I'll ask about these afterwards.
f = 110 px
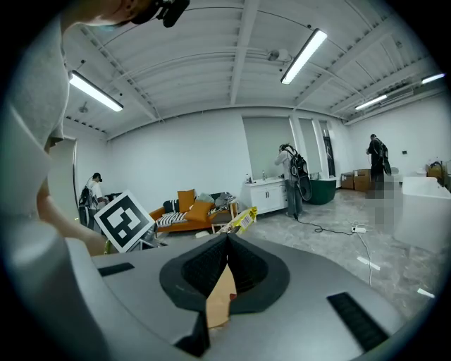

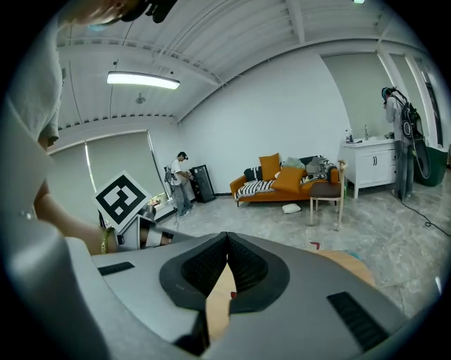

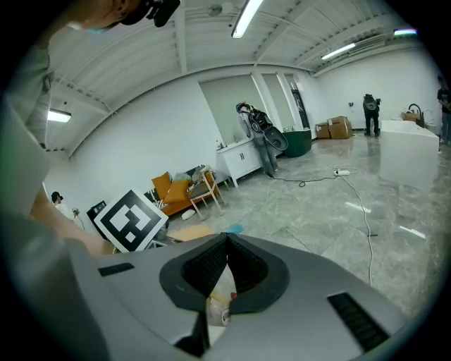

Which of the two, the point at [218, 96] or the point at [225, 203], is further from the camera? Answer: the point at [218, 96]
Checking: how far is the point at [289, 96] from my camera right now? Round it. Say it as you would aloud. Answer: two hundred fifty-three centimetres
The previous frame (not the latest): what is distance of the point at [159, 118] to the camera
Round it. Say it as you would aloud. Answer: two hundred sixty centimetres
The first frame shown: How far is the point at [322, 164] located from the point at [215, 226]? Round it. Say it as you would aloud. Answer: three hundred seventy-seven centimetres
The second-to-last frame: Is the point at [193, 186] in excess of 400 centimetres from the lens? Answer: no
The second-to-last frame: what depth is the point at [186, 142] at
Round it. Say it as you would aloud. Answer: three hundred nineteen centimetres
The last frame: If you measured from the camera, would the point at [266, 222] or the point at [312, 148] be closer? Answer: the point at [266, 222]
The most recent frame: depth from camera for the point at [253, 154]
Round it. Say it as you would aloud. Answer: two hundred seven centimetres
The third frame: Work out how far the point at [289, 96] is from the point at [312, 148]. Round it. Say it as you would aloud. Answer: one hundred eighty-five centimetres
